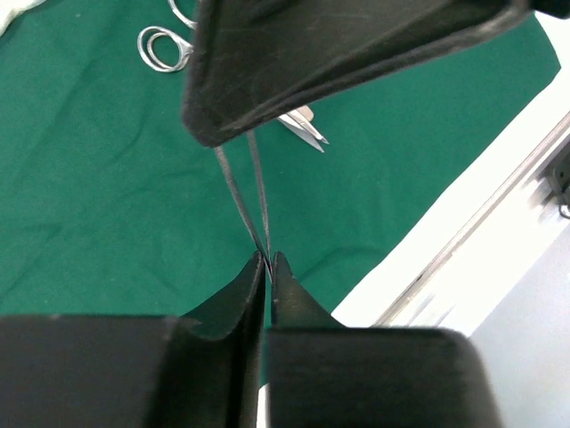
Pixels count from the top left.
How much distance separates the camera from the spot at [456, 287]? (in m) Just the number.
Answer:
0.367
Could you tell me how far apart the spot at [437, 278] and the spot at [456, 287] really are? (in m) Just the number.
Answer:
0.029
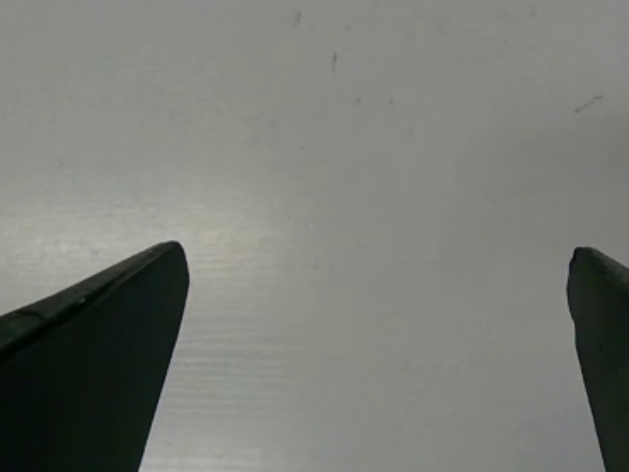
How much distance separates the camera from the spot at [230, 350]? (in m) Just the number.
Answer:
0.389
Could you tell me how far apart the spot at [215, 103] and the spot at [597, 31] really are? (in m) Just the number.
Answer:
0.231
